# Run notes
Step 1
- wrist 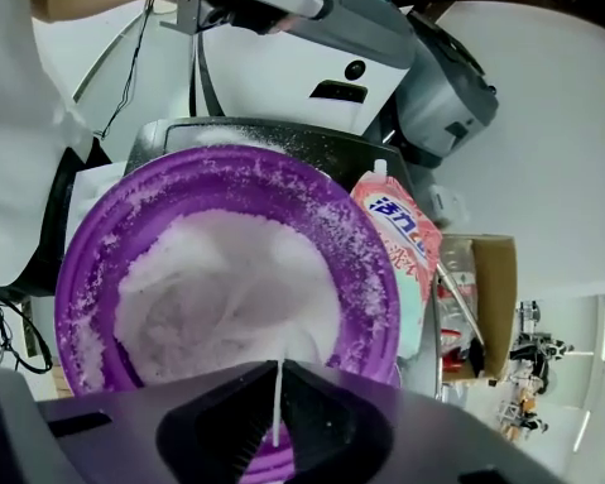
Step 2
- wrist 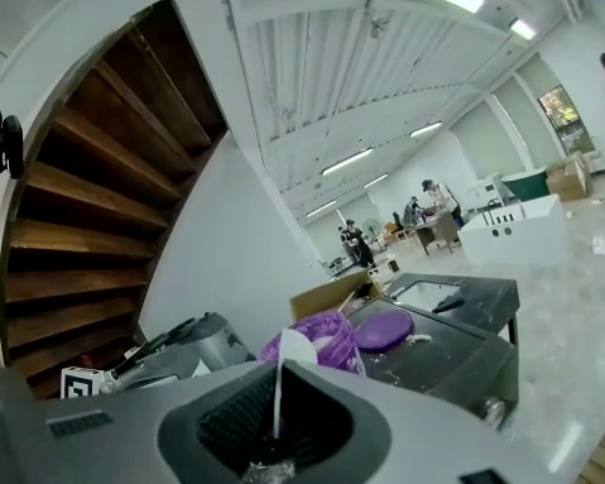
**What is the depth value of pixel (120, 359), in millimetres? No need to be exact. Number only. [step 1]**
68

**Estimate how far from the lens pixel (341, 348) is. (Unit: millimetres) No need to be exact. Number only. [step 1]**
121

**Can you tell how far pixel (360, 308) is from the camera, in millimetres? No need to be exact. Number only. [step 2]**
689

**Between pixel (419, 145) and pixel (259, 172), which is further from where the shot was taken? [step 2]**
pixel (419, 145)

